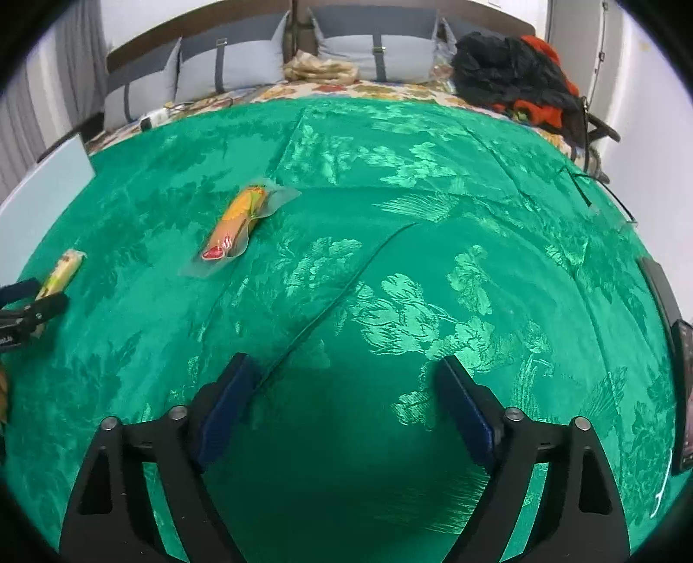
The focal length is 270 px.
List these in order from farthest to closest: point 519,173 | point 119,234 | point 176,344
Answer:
point 519,173, point 119,234, point 176,344

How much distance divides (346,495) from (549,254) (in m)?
0.21

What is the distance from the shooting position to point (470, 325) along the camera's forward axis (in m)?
0.13

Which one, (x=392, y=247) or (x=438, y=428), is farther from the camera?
(x=392, y=247)

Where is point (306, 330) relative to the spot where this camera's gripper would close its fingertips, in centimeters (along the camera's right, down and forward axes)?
(-1.9, -1.5, 0.1)

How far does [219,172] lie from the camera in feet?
0.78

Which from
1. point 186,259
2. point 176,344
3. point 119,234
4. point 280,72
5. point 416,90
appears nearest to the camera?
point 176,344

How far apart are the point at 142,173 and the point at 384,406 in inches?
15.53

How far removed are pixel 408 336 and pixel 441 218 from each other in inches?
3.93

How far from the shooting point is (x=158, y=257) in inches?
6.48

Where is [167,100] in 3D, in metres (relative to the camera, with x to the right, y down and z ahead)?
(-0.882, -0.937, 0.877)

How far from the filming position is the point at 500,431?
0.06 meters

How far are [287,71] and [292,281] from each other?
1.20m

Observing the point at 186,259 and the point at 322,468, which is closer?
the point at 322,468

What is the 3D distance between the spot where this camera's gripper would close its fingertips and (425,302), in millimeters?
53

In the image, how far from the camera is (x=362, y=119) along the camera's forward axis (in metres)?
0.33

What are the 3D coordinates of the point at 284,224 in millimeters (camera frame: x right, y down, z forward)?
(-40, -43, 179)

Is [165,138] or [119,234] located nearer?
[119,234]

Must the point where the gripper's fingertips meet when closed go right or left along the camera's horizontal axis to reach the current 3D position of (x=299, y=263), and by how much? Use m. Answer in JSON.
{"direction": "left", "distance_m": 0.027}

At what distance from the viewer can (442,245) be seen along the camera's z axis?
0.547 ft

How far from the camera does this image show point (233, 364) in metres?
0.10

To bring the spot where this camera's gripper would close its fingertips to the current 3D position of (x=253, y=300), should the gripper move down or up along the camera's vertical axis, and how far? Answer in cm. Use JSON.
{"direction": "up", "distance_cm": 2.9}

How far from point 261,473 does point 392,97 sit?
92.3 cm

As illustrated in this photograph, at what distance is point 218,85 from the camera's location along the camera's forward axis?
2.789ft

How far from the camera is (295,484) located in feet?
0.29

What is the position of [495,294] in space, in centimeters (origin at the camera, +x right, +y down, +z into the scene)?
(9.2, 0.5, 14.3)

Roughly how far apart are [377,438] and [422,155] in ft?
0.87
